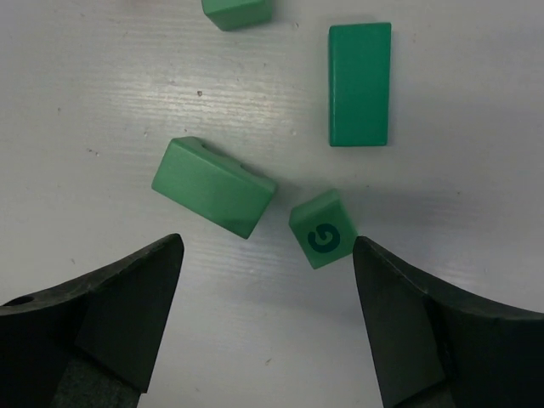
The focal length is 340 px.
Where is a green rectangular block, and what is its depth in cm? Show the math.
Location: (359, 47)
Edges: (360, 24), (360, 145)
Apparent size = 145 − 24 = 121 px
Real size ≈ 5.9 cm
Depth = focal length × real size / apparent size = 340 × 5.9 / 121 = 16.6 cm
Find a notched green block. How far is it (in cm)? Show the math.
Location: (206, 182)
Edges: (163, 157), (262, 212)
Apparent size = √((262 − 163)² + (212 − 157)²) = 113 px
Real size ≈ 5.8 cm
Depth = focal length × real size / apparent size = 340 × 5.8 / 113 = 17.5 cm
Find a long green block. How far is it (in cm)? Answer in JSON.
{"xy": [229, 14], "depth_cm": 15.7}
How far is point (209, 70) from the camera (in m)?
0.19
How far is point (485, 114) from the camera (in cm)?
17.8
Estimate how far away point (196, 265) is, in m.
0.21
